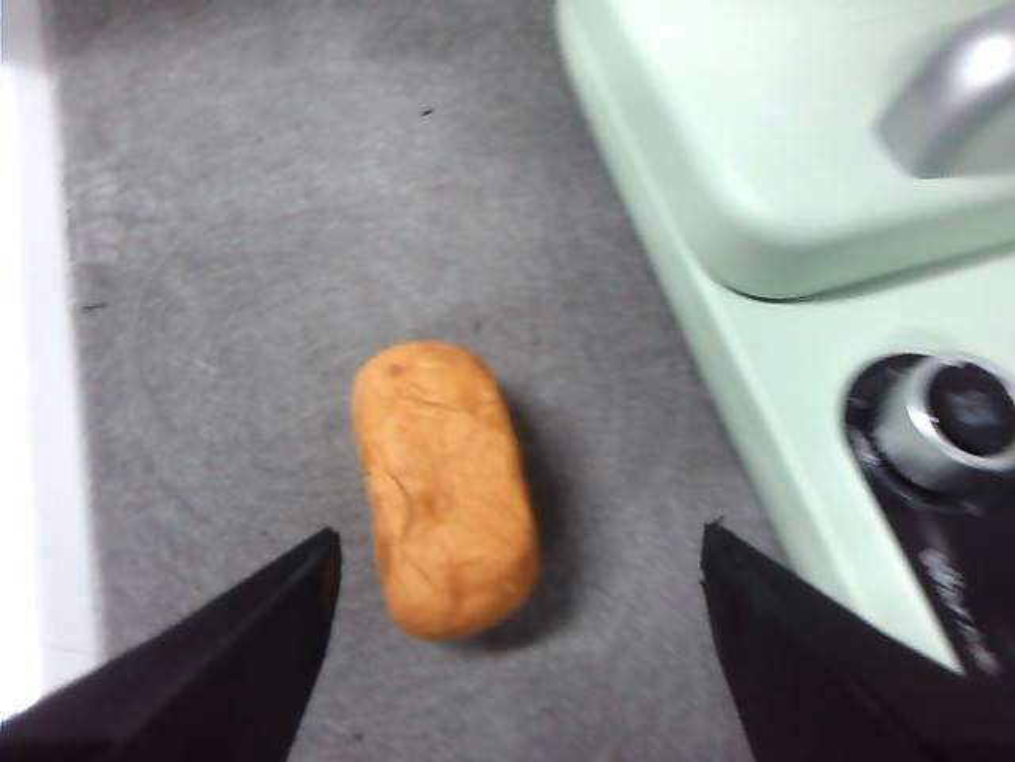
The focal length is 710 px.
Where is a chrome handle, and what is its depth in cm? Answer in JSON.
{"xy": [963, 86], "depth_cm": 18.1}
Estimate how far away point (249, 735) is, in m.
0.090
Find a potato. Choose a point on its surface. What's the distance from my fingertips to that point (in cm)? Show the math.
Where the fingertips would meet: at (526, 550), depth: about 12.3 cm
Potato: at (455, 543), depth: about 19.7 cm
Forward = object depth - fingertip depth = 19.7 - 12.3 = 7.4 cm
Right of the fingertips: about -1.9 cm
Down from the fingertips: about 1.6 cm
Straight-line distance = sqrt(forward^2 + right^2 + down^2) = sqrt(7.4^2 + (-1.9)^2 + 1.6^2) = 7.8 cm
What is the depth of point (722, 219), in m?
0.206
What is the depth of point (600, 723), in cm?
22.0
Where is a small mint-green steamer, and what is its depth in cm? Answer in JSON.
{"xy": [819, 197], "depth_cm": 19.8}
